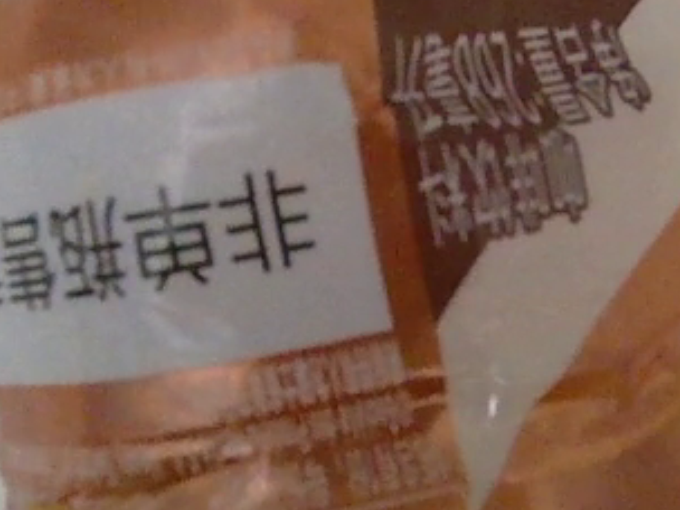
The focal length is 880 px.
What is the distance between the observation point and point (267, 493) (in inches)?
2.06

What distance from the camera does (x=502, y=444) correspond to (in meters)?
0.05

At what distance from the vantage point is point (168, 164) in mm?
45

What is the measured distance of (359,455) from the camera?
0.05m

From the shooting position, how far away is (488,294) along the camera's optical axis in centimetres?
5.3

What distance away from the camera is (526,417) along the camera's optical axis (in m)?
0.05

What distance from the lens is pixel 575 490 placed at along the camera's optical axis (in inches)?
2.06

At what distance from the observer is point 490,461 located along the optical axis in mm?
52

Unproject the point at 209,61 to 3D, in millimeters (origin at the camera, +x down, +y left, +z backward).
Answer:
(-10, 6, -45)
